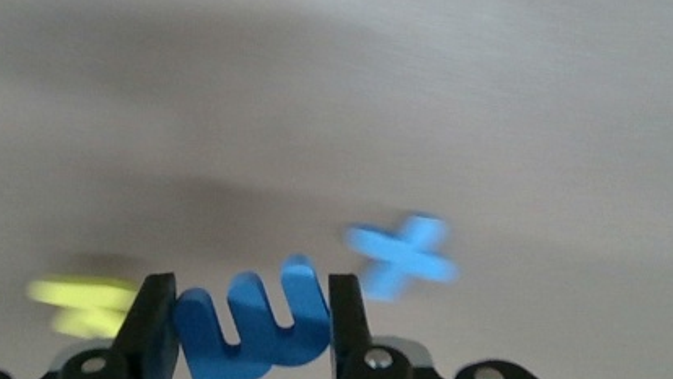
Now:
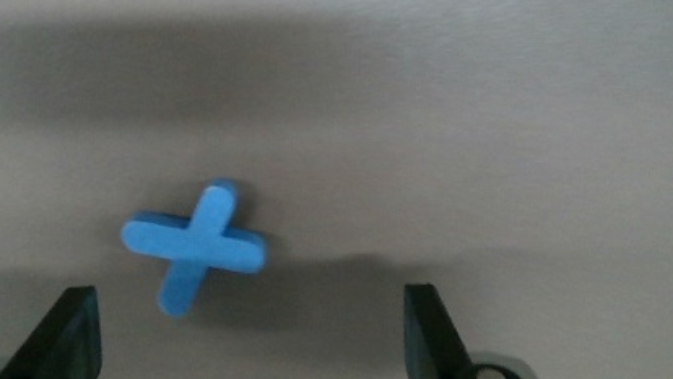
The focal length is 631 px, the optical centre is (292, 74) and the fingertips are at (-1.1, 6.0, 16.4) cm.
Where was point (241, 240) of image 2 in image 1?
[431, 258]
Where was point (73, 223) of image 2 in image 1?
[308, 217]
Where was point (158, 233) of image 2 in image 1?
[372, 240]
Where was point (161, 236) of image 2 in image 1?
[373, 243]
